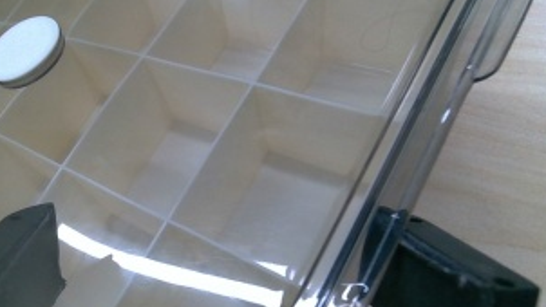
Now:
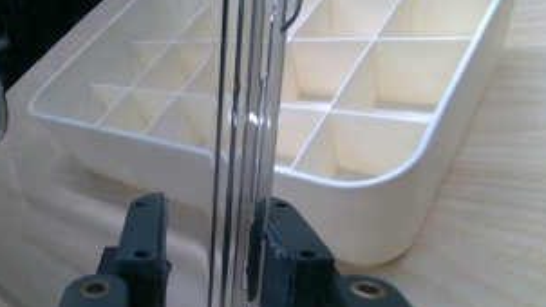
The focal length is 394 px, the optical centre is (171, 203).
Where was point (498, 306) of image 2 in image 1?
out of view
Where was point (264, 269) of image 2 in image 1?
on the gripper
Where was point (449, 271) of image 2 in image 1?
out of view
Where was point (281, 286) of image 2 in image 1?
on the gripper
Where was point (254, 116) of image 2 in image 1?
moved
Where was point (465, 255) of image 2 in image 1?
out of view
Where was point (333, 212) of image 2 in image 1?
out of view
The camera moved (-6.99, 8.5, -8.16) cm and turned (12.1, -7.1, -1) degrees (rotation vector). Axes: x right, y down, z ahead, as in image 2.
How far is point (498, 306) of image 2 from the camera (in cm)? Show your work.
Same point in image 1: out of view, so can't triangulate
Estimated depth ≈ 16.8 cm
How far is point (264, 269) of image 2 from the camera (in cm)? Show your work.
Same point in image 1: it moves with the camera, so can't triangulate
Estimated depth ≈ 8.8 cm
